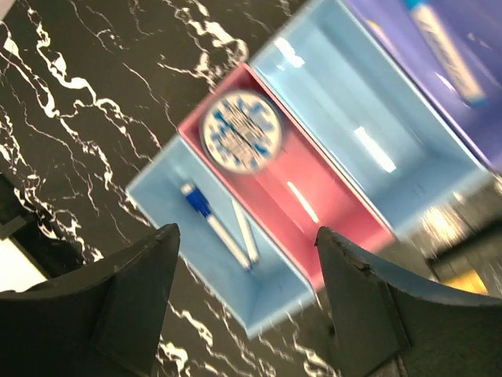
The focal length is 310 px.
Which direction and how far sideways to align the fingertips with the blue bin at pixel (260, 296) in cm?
1.0 cm to the right.
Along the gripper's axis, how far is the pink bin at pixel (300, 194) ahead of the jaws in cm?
11.5 cm.
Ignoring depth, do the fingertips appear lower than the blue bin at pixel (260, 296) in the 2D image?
No.
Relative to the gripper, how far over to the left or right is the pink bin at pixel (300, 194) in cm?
5.0 cm to the right.
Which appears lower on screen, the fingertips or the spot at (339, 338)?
The spot at (339, 338).
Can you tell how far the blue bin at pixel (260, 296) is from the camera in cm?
30.2 cm.
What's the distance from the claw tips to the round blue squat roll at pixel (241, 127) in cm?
10.8 cm.
